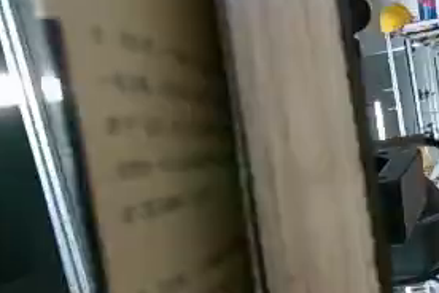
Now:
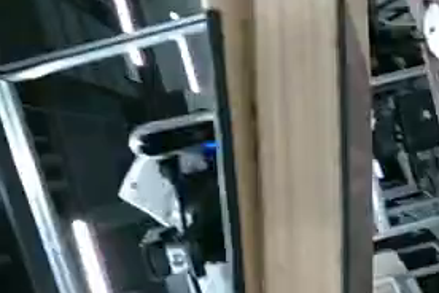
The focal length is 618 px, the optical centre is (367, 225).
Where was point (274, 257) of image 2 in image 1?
moved
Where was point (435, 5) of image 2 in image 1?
out of view
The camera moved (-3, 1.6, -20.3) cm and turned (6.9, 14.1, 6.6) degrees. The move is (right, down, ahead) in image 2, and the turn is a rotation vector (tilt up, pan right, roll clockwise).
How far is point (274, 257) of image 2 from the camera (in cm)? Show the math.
Match in image 1: it moved, so can't triangulate
Estimated depth ≈ 8.2 cm
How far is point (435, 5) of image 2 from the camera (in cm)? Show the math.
Match in image 1: out of view, so can't triangulate
Estimated depth ≈ 145.3 cm
